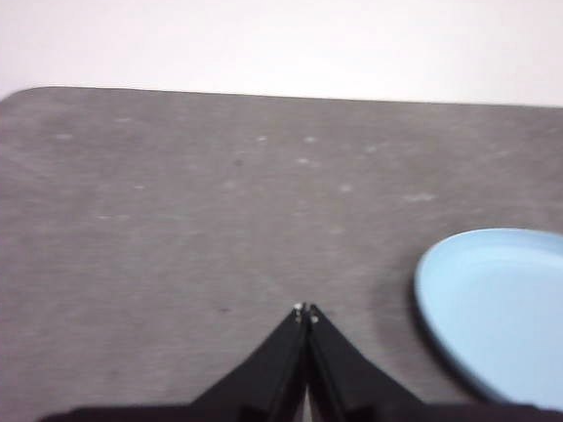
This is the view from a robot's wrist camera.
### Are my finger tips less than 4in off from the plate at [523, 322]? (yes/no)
no

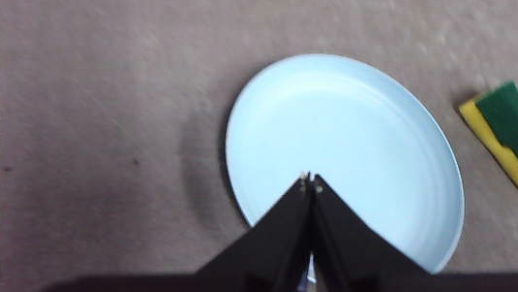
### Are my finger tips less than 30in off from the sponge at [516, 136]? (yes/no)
yes

